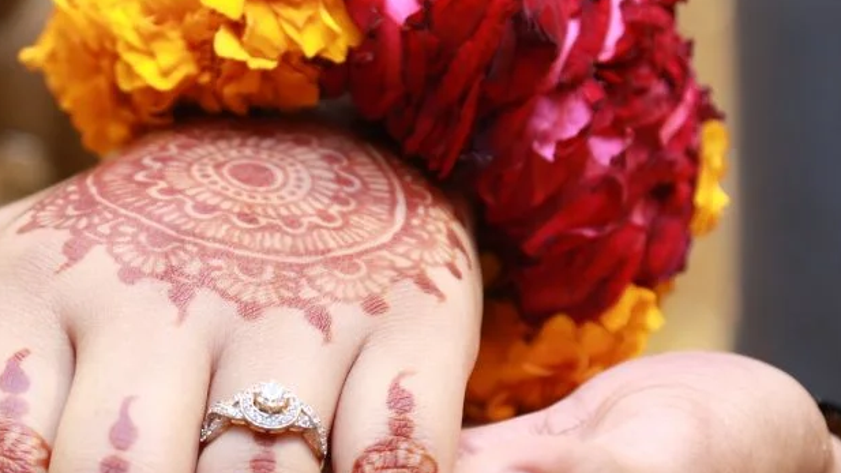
**Question:** Tell me how far it is between the diamond ring located at x=266, y=416 and the surface at x=423, y=404. Tell me briefly.
**Answer:** Around 26 mm, point to point.

**Question:** dist the surface at x=45, y=442 to the surface at x=615, y=195? Tell me briefly.
**Answer:** approx 118 mm

**Question:** Work out whether the surface at x=615, y=195 or the surface at x=45, y=442 is the more distant one. Tell me briefly.
**Answer:** The surface at x=615, y=195 sits farther back.

